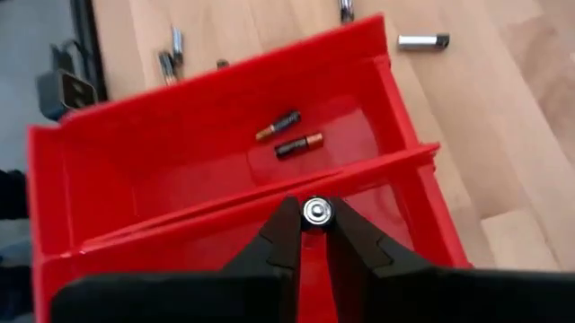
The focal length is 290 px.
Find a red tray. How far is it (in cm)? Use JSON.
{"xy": [107, 179], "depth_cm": 27.7}
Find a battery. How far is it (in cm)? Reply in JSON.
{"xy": [315, 213], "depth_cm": 9.5}
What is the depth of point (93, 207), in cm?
25.3
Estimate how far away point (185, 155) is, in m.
0.31
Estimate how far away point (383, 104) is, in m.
0.26
